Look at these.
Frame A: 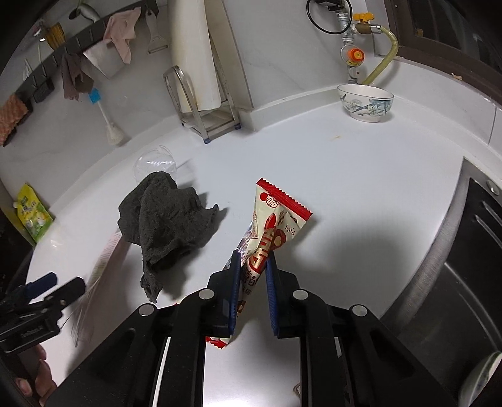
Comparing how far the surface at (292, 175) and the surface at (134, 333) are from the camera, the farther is the surface at (292, 175).
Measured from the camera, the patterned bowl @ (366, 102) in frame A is 0.25 m away.
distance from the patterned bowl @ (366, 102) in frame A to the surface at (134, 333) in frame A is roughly 0.39 m
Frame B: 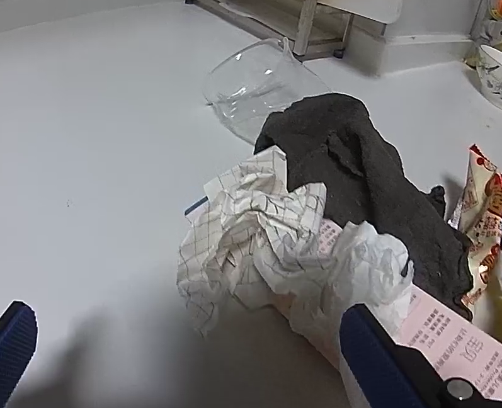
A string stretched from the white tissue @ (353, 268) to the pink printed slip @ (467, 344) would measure 0.07 m.
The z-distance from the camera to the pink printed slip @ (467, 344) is 0.14 m.
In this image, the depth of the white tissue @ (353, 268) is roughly 0.13 m.
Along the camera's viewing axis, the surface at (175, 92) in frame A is 0.41 m out.
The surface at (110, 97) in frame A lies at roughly 0.33 m from the camera.
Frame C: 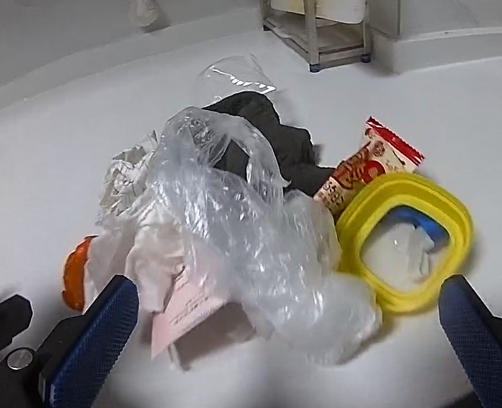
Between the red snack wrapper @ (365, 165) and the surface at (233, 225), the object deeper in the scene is the red snack wrapper @ (365, 165).
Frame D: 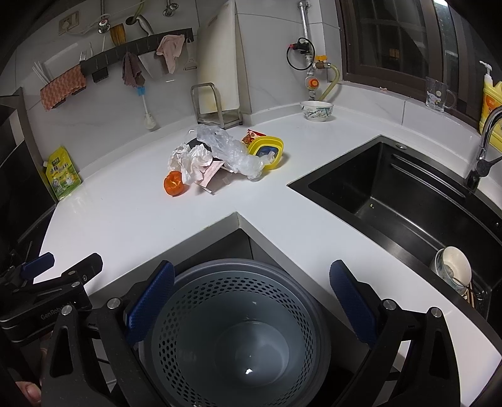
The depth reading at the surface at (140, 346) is 0.20 m.
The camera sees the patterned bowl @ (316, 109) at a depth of 0.53 m.
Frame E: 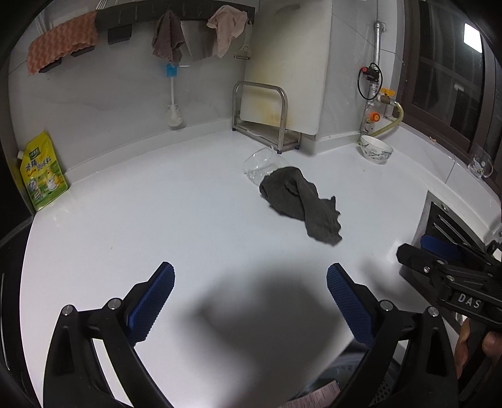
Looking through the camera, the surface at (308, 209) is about 0.27 m away.
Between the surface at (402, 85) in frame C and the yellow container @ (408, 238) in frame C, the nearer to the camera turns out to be the yellow container @ (408, 238) in frame C.
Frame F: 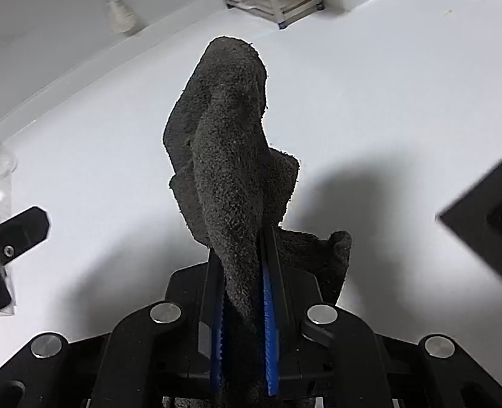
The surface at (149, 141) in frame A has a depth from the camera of 0.47 m.
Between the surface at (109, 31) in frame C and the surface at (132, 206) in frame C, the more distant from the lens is the surface at (109, 31) in frame C.
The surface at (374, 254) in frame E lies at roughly 0.25 m from the camera.
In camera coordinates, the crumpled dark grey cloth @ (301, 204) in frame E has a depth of 0.29 m.
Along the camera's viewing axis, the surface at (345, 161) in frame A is 0.23 m out.
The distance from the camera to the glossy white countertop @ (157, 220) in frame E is 0.28 m.
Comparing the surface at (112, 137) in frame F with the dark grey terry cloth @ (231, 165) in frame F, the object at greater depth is the surface at (112, 137) in frame F.
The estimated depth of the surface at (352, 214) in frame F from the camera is 0.26 m.
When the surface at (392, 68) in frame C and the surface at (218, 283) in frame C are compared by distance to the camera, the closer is the surface at (218, 283) in frame C.
